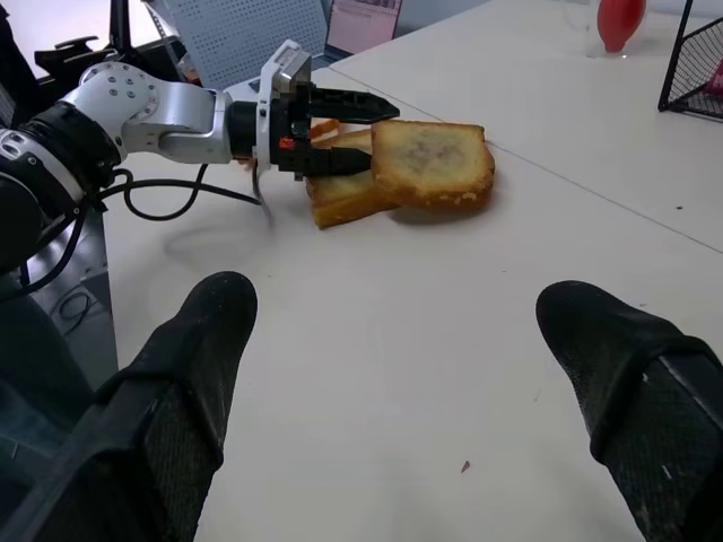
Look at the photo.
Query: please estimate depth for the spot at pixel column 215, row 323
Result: ~82 millimetres
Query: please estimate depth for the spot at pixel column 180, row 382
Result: ~66 millimetres
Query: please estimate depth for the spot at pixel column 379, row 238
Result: ~380 millimetres
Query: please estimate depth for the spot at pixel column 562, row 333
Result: ~97 millimetres
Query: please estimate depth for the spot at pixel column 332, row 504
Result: ~228 millimetres
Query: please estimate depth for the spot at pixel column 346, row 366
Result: ~280 millimetres
